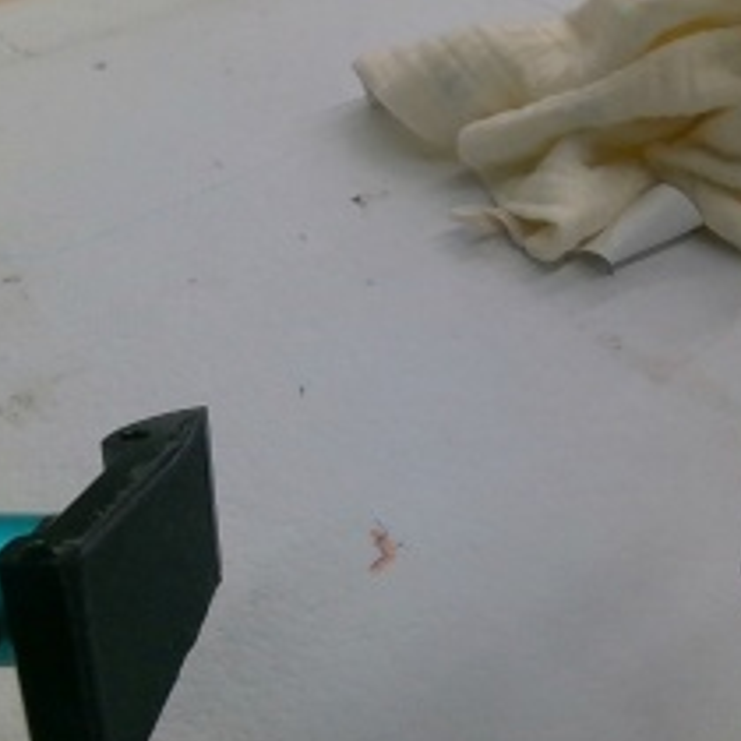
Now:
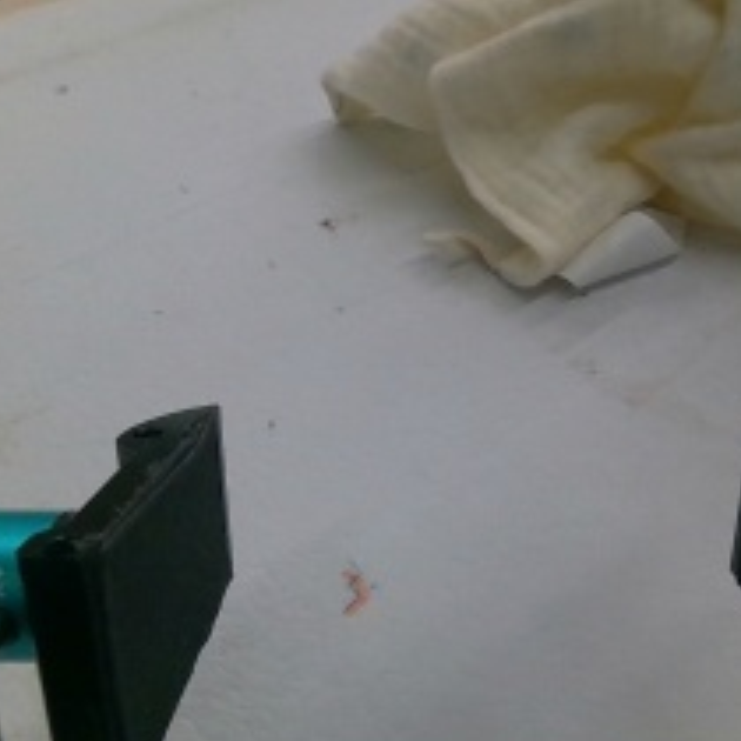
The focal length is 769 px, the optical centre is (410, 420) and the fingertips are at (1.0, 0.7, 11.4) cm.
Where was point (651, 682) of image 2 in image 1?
[670, 651]
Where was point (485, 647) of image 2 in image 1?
[507, 606]
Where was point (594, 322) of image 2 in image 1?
[619, 294]
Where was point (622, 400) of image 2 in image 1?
[646, 374]
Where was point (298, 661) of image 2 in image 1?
[324, 614]
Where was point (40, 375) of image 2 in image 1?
[78, 338]
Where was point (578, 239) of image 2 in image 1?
[601, 218]
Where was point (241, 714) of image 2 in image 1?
[270, 661]
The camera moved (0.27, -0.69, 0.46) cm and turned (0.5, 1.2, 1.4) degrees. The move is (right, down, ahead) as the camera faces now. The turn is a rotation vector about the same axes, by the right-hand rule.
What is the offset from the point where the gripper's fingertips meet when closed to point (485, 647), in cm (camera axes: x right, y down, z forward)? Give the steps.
Same point in image 1: (507, 606)
Lens distortion: small
With the camera's turn undone = (507, 606) rotated by (-0.5, -1.2, -1.4) degrees = (495, 610)
Shift in y = 610 - 647 = -37 px
Pixels from centre = 610 - 420 = 190 px
Depth = (focal length × move down - pixels from centre × move ahead) / shift = (769 × (-0.69) - 190 × 0.46) / (-37) = (-530.61 - 87.4) / (-37) = -618.01 / (-37) = 16.7 cm
Right of the camera = (x - centre x) × depth / focal length = (485 - 410) × 16.7 / 769 = 1.6 cm
Down from the camera = (y - centre y) × depth / focal length = (647 - 420) × 16.7 / 769 = 4.9 cm
From the fingertips = (right, down, depth) - fingertips = (1.6, 4.9, 16.7) - (1.0, 0.7, 11.4) = (0.6, 4.2, 5.3) cm
Would closing now pinch that exact spot? no
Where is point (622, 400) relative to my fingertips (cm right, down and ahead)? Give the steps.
Same point in image 1: (646, 374)
Lens distortion: small
With the camera's turn undone = (646, 374) rotated by (-0.5, -1.2, -1.4) degrees = (627, 375)
Shift in y = 375 - 400 = -25 px
Pixels from centre = 375 - 420 = -45 px
Depth = (focal length × move down - pixels from centre × move ahead) / shift = (769 × (-0.69) - (-45) × 0.46) / (-25) = (-530.61 - (-20.7)) / (-25) = -509.91 / (-25) = 20.4 cm
Right of the camera = (x - centre x) × depth / focal length = (622 - 410) × 20.4 / 769 = 5.6 cm
Down from the camera = (y - centre y) × depth / focal length = (400 - 420) × 20.4 / 769 = -0.5 cm
From the fingertips = (right, down, depth) - fingertips = (5.6, -0.5, 20.4) - (1.0, 0.7, 11.4) = (4.6, -1.2, 9.0) cm
Would closing now pinch that exact spot? no
